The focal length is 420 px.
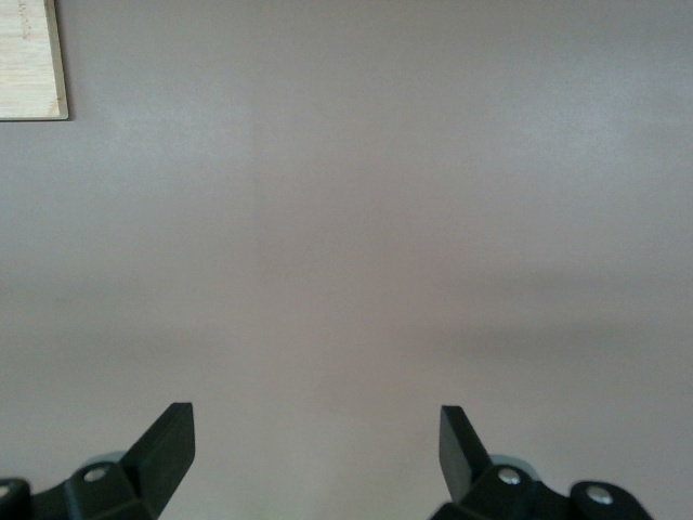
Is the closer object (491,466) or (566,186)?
(491,466)

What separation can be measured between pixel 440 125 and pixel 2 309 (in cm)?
63.7

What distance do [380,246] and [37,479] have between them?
61.7 centimetres

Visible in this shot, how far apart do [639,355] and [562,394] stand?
0.379ft

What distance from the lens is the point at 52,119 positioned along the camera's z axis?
1.697 ft

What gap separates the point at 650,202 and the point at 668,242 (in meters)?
0.06

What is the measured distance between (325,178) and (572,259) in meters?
0.34

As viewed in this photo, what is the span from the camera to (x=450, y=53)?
0.50 meters

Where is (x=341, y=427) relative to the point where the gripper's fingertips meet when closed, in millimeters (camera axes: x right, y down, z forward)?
(0, 177, 433)

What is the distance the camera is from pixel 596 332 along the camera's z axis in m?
0.56

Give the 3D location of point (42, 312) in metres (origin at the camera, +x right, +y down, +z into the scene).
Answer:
(-0.422, 0.070, 0.572)

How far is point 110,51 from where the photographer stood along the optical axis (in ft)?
1.67

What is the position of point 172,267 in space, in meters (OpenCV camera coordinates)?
(-0.235, 0.007, 0.557)

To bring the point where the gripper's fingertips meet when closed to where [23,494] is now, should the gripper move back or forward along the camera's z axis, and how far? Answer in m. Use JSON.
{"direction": "back", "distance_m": 0.061}

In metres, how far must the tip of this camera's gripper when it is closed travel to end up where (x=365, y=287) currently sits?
0.40

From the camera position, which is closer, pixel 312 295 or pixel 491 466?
pixel 491 466

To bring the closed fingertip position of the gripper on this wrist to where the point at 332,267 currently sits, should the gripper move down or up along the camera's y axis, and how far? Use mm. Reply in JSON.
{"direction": "up", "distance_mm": 53}

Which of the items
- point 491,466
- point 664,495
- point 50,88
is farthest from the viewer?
point 664,495

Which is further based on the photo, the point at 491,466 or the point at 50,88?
the point at 50,88

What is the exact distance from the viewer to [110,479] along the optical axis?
10.8 cm

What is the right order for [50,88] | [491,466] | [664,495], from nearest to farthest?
[491,466], [50,88], [664,495]

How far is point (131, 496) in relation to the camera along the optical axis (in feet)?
0.34

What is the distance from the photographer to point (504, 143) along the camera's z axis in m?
0.52

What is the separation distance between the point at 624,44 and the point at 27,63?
2.357 ft

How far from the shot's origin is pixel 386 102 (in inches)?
20.21

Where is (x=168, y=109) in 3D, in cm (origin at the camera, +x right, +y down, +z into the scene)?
(-22.6, -18.9, 51.9)

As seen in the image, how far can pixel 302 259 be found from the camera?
552 mm
